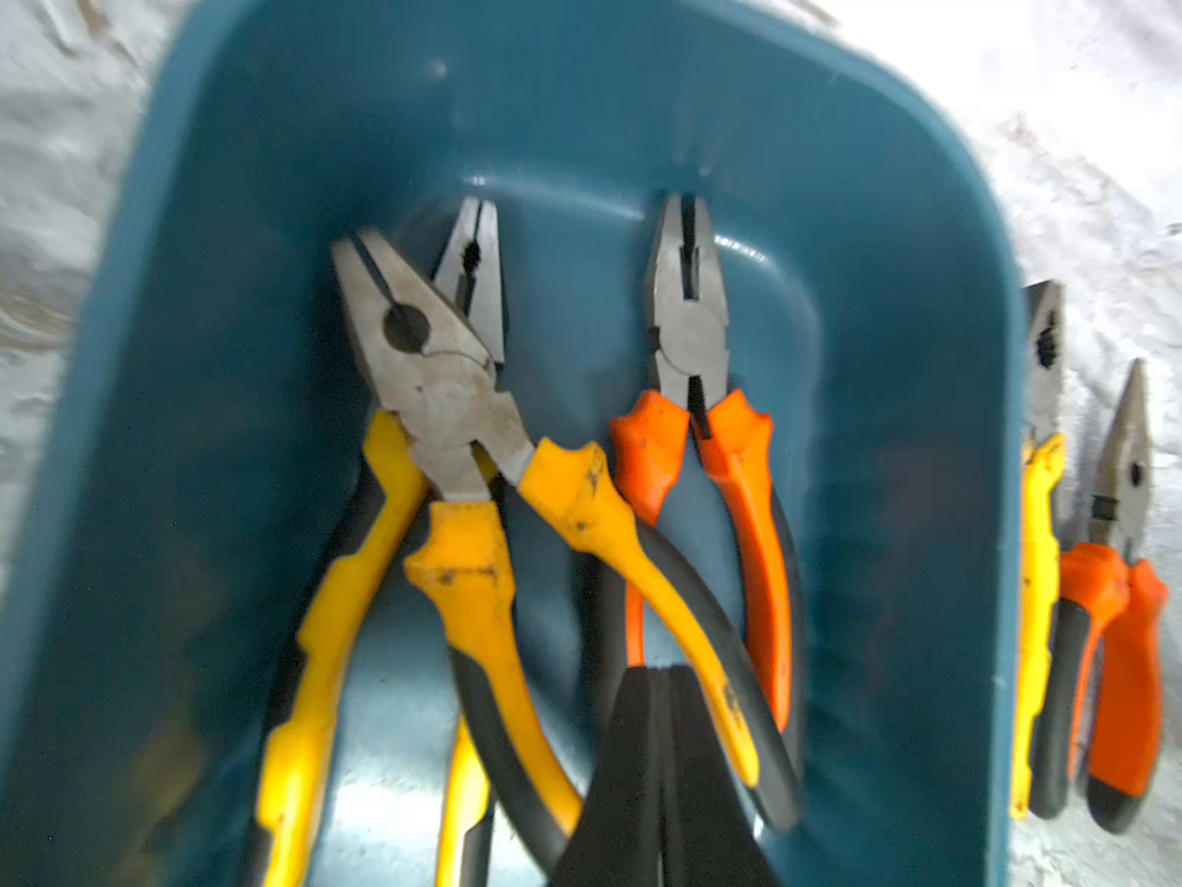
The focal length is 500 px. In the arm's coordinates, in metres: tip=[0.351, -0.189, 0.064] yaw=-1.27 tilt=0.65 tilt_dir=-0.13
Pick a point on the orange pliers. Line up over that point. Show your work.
Orange pliers: pixel (1112, 589)
Spot straight below the gripper: (625, 647)
Error right in the image ≈ 0.175 m
Error up in the image ≈ 0.003 m
Image right, in the arm's axes = (cos(yaw), sin(yaw)) = (cos(-1.27), sin(-1.27)) = (0.296, -0.955)
Image up, in the arm's axes = (-sin(yaw), cos(yaw)) = (0.955, 0.296)
Move = error right × image right + error up × image up = 0.175 × (0.296, -0.955) + 0.003 × (0.955, 0.296) = (0.055, -0.166) m
Goal = tip + move = (0.351, -0.189) + (0.055, -0.166) = (0.406, -0.355) m
Distance to move = √(0.055² + (-0.166)²) = 0.175 m
Lined up before moving (within 0.02 m)? 0.175 ≥ 0.02, so no
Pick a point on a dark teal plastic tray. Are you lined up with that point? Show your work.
Dark teal plastic tray: pixel (334, 115)
Spot straight below the gripper: (625, 647)
Error right in the image ≈ -0.065 m
Error up in the image ≈ 0.107 m
Image right, in the arm's axes = (cos(yaw), sin(yaw)) = (cos(-1.27), sin(-1.27)) = (0.296, -0.955)
Image up, in the arm's axes = (-sin(yaw), cos(yaw)) = (0.955, 0.296)
Move = error right × image right + error up × image up = -0.065 × (0.296, -0.955) + 0.107 × (0.955, 0.296) = (0.083, 0.094) m
Goal = tip + move = (0.351, -0.189) + (0.083, 0.094) = (0.434, -0.095) m
Distance to move = √(0.083² + 0.094²) = 0.125 m
Lined up (within 0.02 m)? 0.125 ≥ 0.02, so no
